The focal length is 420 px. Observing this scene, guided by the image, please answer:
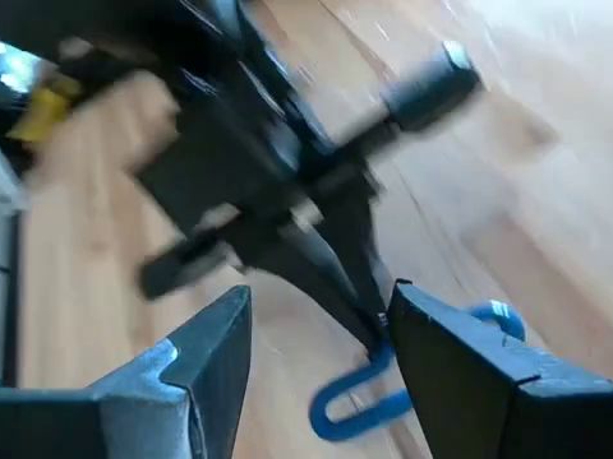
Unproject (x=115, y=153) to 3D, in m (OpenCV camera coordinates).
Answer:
(-0.187, -0.074, 0.395)

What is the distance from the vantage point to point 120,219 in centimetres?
34.6

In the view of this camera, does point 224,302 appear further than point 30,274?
No

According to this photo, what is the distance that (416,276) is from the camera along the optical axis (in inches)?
9.47

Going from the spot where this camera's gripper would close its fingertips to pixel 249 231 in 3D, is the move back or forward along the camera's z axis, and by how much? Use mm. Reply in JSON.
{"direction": "forward", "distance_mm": 80}

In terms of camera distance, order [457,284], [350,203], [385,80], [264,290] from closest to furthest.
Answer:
[350,203]
[457,284]
[264,290]
[385,80]

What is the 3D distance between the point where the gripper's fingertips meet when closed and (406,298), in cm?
2.3

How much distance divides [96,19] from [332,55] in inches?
10.45

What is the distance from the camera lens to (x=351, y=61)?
34.9 cm

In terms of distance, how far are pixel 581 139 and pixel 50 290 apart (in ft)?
1.30

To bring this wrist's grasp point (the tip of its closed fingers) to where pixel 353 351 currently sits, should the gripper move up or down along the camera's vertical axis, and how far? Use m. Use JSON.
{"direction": "down", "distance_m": 0.049}

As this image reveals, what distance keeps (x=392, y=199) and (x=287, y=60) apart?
186 millimetres

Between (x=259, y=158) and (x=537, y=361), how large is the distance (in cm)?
9.3

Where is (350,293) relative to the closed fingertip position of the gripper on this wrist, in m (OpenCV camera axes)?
(0.015, 0.011, 0.085)

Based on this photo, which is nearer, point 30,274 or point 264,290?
point 264,290

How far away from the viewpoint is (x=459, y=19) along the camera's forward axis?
0.33 metres

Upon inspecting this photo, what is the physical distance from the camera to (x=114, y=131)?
415 mm

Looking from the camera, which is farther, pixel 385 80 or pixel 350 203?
pixel 385 80

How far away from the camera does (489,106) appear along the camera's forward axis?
28.2 cm

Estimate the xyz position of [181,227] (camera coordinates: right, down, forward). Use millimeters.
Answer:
(-43, -1, 141)

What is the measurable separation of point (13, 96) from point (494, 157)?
49.8 centimetres

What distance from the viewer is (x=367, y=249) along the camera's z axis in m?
0.19

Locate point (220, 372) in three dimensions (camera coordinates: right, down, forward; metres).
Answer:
(-0.015, 0.025, 0.072)

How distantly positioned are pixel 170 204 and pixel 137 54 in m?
0.06

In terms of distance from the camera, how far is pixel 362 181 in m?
0.18

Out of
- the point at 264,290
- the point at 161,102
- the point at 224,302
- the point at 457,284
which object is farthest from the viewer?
the point at 161,102

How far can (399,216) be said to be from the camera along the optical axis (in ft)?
0.86
